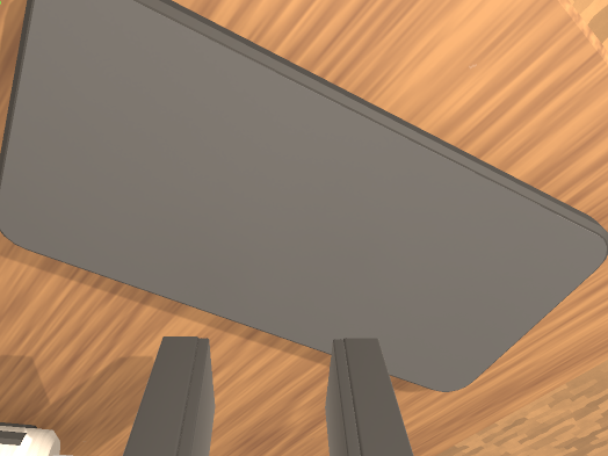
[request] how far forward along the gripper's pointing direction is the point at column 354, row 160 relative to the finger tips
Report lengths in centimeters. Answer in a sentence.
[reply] The axial distance from the jaws to the point at column 354, row 160 is 3.8 centimeters.
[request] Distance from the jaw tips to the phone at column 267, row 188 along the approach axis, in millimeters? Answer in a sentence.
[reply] The phone at column 267, row 188 lies ahead of the gripper tips, along the gripper axis, by 38 millimeters.
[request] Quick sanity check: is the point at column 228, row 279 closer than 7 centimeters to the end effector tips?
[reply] yes
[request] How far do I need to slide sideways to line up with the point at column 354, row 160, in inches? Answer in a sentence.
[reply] Taken left-right from the claw, the point at column 354, row 160 is located 0.8 inches to the right.
